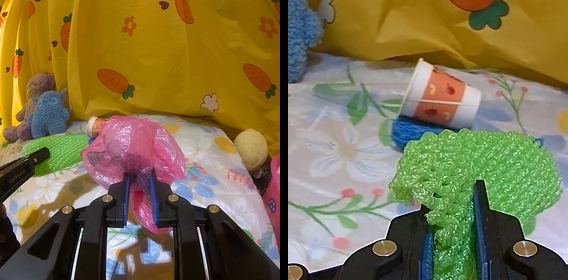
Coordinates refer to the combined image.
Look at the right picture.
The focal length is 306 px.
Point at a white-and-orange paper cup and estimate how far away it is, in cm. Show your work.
Location: (441, 100)
Endpoints: (408, 86), (477, 110)
Apparent span = √((477 - 408)² + (110 - 86)²) = 73 px
Physical span ≈ 8.2 cm
Depth = focal length × physical span / apparent span = 306 × 8.2 / 73 = 34.4 cm
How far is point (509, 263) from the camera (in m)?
0.073
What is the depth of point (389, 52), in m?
0.427
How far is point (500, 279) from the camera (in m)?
0.068
